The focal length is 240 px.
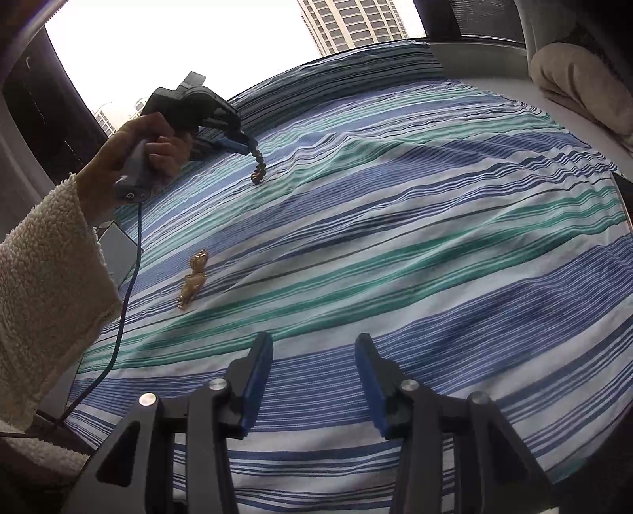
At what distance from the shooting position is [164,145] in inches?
7.48

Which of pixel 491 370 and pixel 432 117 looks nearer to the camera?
pixel 491 370

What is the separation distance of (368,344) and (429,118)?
40.4 cm

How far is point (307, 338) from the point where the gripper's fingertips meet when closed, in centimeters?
4.5

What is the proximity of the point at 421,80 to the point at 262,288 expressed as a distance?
68.8cm

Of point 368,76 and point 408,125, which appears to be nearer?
point 408,125

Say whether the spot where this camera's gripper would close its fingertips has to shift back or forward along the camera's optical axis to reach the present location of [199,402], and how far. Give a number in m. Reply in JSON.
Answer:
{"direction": "back", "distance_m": 0.067}

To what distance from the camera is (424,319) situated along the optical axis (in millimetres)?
146

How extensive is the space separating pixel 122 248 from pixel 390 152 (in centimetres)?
51.8

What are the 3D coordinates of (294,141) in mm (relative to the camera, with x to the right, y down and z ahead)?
(-39, -257, 433)

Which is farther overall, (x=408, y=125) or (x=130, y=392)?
(x=408, y=125)

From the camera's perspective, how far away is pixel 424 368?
5.02 inches

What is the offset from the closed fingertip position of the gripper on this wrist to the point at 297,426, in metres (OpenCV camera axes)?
(-0.011, 0.062, 0.004)

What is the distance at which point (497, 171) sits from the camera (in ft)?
0.637

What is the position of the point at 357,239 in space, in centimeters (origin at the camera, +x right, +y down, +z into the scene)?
(3.9, -2.8, 21.2)

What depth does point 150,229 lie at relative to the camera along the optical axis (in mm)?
492

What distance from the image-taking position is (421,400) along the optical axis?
63 mm

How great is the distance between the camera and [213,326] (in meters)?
0.215

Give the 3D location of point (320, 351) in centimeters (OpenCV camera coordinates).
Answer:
(0.5, 5.5, 16.2)

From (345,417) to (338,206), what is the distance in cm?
19.9

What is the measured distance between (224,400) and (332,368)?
0.314ft

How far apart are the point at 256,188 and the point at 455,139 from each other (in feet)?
1.000

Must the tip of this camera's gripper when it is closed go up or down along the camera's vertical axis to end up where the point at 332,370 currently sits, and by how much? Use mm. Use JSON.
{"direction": "down", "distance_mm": 28}

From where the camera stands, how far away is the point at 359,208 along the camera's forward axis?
9.29 inches

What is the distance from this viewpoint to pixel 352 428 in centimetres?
12.1

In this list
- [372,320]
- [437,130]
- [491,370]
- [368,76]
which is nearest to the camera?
[491,370]

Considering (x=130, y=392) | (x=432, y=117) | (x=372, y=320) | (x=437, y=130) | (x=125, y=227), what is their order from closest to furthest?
(x=372, y=320) < (x=130, y=392) < (x=437, y=130) < (x=432, y=117) < (x=125, y=227)
